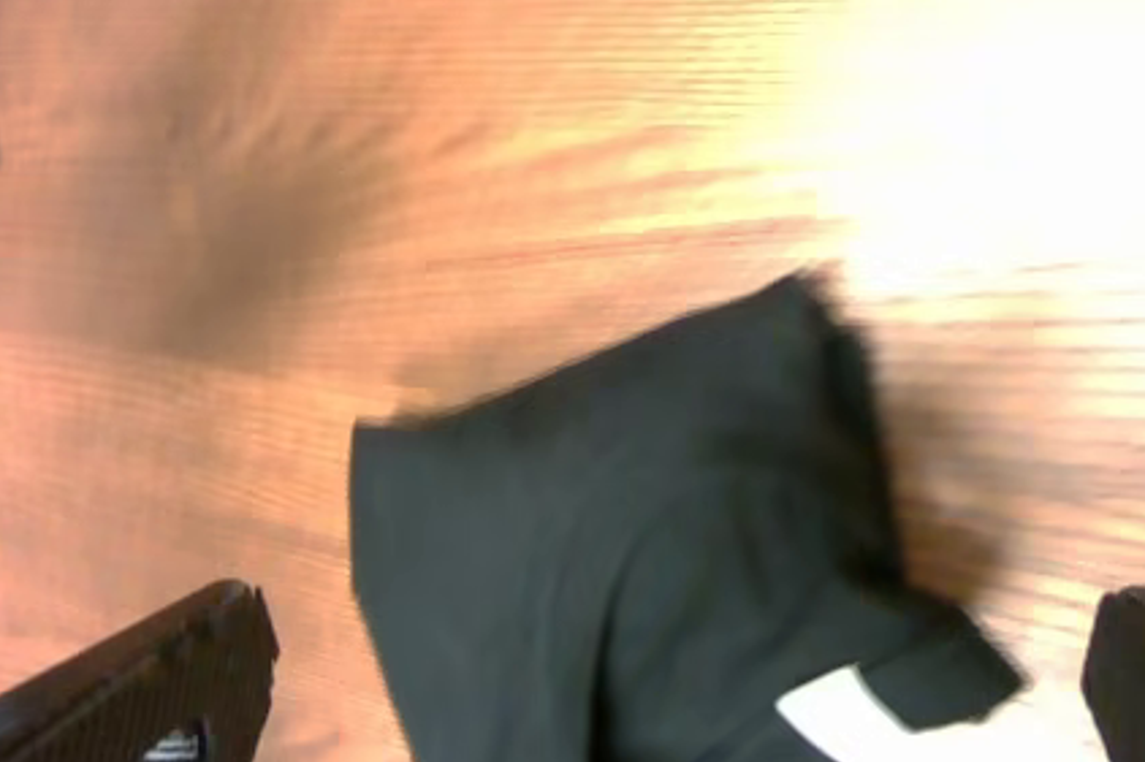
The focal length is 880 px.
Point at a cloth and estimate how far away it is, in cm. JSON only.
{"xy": [628, 557], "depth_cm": 29.4}
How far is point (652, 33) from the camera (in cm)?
34.8
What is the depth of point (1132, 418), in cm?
29.1
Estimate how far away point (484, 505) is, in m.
0.324
